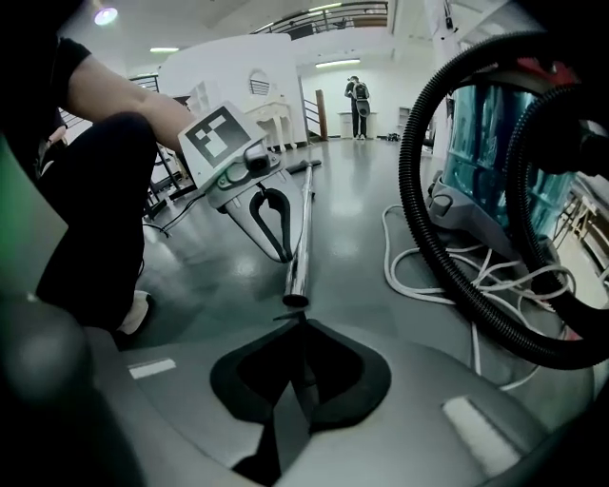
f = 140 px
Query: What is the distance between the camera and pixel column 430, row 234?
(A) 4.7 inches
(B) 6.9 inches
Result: B
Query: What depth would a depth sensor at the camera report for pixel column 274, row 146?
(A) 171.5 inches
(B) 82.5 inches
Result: B
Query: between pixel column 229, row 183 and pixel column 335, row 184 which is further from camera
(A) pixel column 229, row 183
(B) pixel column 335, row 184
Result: B
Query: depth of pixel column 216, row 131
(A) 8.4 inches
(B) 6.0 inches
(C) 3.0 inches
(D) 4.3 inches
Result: D
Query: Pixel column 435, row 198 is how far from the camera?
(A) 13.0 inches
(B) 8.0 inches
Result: B
